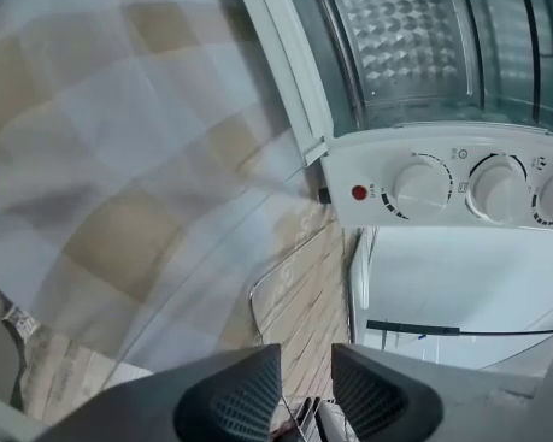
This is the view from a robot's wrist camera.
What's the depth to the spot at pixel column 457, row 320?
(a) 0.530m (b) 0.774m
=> (b) 0.774m
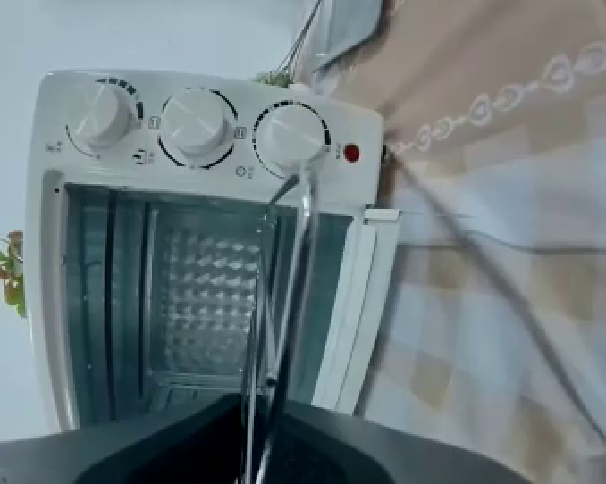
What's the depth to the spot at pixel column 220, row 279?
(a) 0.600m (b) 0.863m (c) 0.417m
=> (c) 0.417m
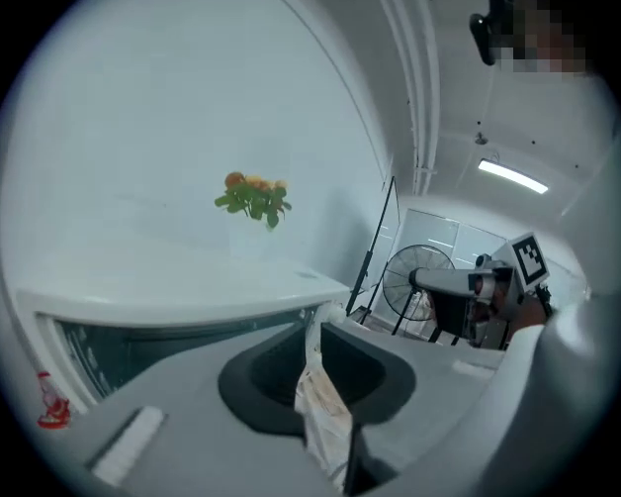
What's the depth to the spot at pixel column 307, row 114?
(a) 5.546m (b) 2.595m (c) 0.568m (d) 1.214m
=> (c) 0.568m
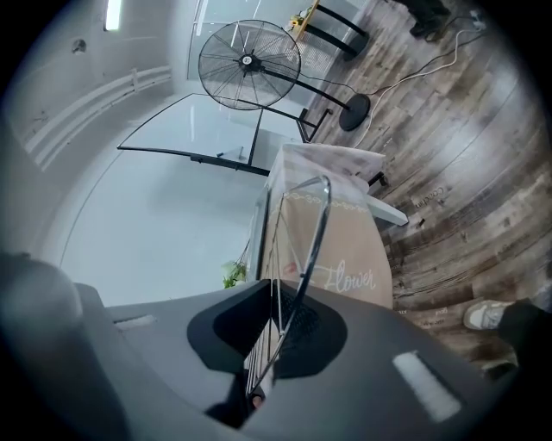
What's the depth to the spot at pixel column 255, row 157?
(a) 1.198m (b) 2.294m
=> (a) 1.198m
